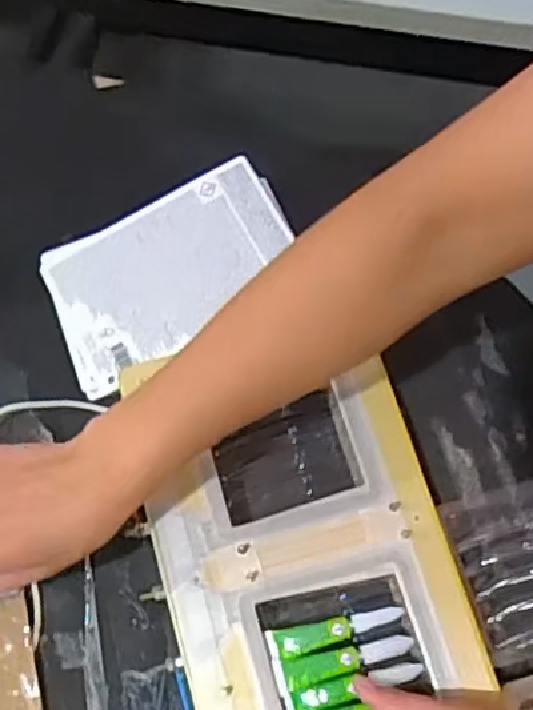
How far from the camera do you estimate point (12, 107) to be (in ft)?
2.082

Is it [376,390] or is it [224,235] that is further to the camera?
[224,235]

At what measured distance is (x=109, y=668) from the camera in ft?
1.474

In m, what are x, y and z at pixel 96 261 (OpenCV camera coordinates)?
(-0.122, -0.065, 0.550)

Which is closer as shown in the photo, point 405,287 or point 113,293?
point 405,287

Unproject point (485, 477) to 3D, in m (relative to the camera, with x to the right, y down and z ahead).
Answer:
(0.143, 0.081, 0.492)

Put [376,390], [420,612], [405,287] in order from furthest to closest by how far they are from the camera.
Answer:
[376,390], [420,612], [405,287]

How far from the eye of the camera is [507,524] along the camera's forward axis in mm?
488

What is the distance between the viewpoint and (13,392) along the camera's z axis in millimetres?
520

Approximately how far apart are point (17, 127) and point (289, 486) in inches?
15.05

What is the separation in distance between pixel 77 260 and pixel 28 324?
0.058 meters

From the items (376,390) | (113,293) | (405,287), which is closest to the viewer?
(405,287)

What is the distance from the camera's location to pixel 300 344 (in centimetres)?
39.8

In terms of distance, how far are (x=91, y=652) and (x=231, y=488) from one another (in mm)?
137

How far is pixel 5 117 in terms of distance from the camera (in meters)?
0.636

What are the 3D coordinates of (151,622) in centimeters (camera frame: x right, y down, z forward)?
(-7.3, 17.0, 45.9)

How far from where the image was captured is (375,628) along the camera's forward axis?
0.430 metres

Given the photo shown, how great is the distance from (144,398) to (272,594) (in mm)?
141

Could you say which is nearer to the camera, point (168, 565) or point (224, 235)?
point (168, 565)

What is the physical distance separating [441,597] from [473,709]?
0.074m

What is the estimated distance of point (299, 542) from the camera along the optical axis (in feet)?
1.465

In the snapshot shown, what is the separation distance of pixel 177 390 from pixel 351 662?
0.607 ft

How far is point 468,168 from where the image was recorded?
349 millimetres
